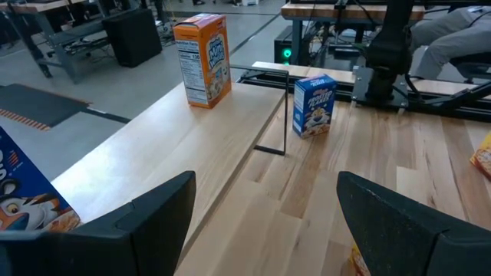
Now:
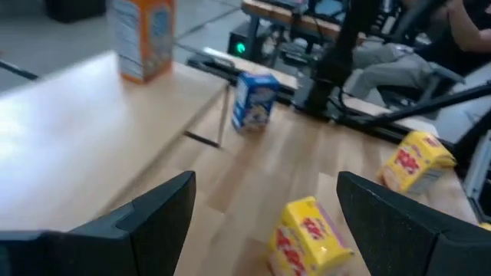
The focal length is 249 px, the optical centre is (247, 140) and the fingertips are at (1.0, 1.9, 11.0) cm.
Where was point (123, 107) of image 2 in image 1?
[197, 132]
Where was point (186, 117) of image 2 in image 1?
[253, 132]
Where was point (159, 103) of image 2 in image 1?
[225, 123]
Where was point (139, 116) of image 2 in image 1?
[211, 137]
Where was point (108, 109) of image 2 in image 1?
[185, 135]
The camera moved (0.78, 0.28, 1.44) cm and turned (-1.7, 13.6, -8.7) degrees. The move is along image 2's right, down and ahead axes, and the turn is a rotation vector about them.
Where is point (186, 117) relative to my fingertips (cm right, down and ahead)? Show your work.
In image 1: (253, 132)
Lens distortion: small
Without the rotation = (253, 132) rotated by (1.7, -13.6, 8.7) degrees = (195, 121)
Parallax in x = 195 - 186 = 9 px, too small to triangulate
Estimated depth ≈ 31.4 cm
Right of the camera = (x - centre x) * depth / focal length = (186 - 247) * 31.4 / 249 = -7.7 cm
Down from the camera = (y - centre y) * depth / focal length = (117 - 140) * 31.4 / 249 = -2.9 cm
Offset = (right, down, depth) - fingertips = (-7.7, -2.9, 31.4) - (1.0, 1.9, 11.0) = (-8.7, -4.8, 20.4) cm
Between the fingers? no
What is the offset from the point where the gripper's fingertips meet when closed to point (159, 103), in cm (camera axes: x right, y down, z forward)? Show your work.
In image 1: (225, 123)
Lens distortion: small
Without the rotation = (225, 123) rotated by (1.7, -13.6, 8.7) degrees = (167, 107)
Parallax in x = 167 - 159 = 8 px, too small to triangulate
Estimated depth ≈ 32.5 cm
Right of the camera = (x - centre x) * depth / focal length = (159 - 247) * 32.5 / 249 = -11.5 cm
Down from the camera = (y - centre y) * depth / focal length = (103 - 140) * 32.5 / 249 = -4.8 cm
Offset = (right, down, depth) - fingertips = (-11.5, -4.8, 32.5) - (1.0, 1.9, 11.0) = (-12.5, -6.7, 21.5) cm
Between the fingers? no
